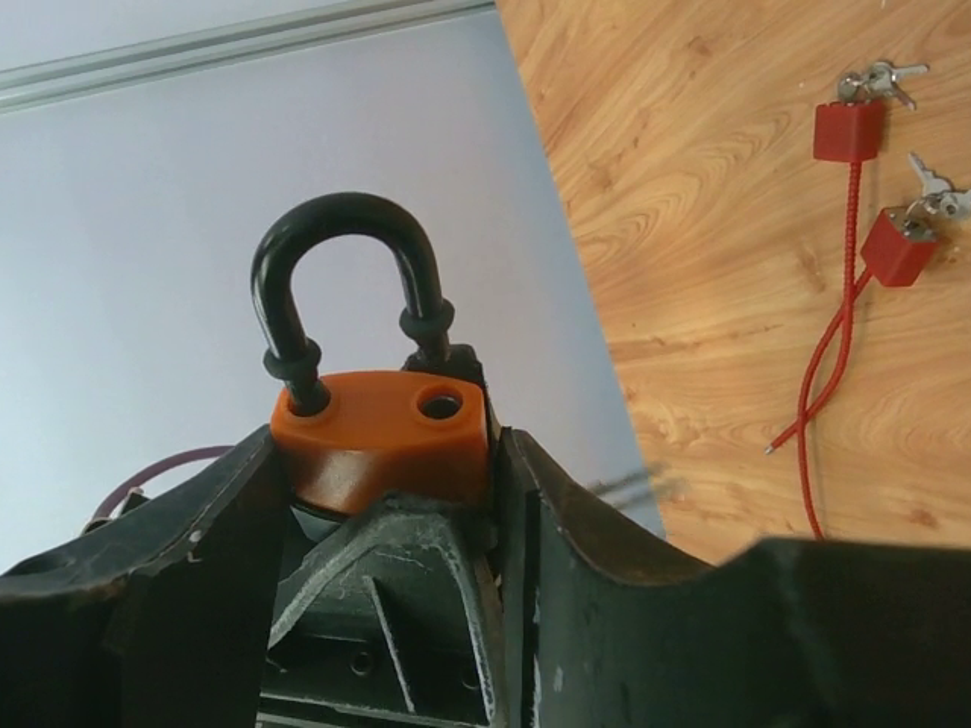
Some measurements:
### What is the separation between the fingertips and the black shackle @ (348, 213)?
6 cm

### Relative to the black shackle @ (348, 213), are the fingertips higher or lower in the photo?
lower

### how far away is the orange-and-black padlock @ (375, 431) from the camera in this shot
12 cm

